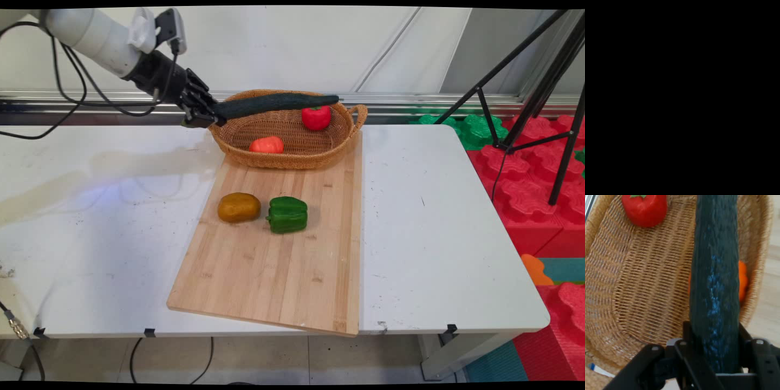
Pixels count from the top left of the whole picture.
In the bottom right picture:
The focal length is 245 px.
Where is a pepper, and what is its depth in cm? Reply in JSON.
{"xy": [644, 209], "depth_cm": 38.9}
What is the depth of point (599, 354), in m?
0.324
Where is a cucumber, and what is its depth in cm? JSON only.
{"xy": [715, 285], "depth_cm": 14.2}
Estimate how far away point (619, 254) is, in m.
0.419
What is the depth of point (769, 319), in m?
0.342
